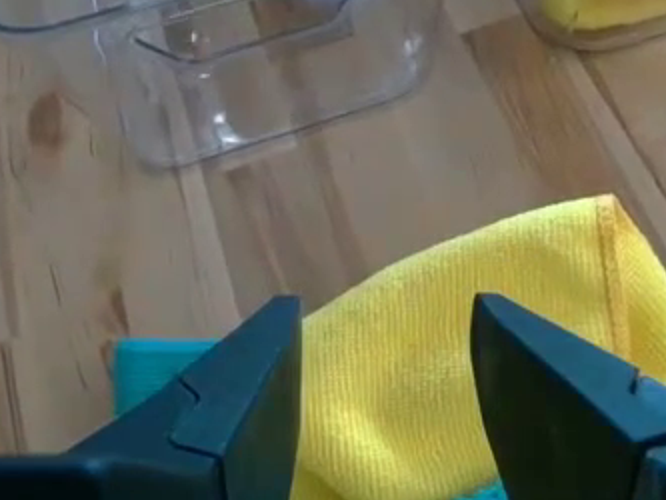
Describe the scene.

A dark two-jaw gripper reaches over a yellow textured cloth on a wooden surface, with some teal material beneath it. A clear plastic container sits at the top left, and part of another clear container with something yellow in it shows at the top right.

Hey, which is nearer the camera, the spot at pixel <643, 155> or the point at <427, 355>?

the point at <427, 355>

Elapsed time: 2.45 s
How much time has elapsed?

2.45 s

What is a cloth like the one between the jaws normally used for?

Wiping and cleaning surfaces

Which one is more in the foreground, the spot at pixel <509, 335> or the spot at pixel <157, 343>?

the spot at pixel <509, 335>

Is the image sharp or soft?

Soft

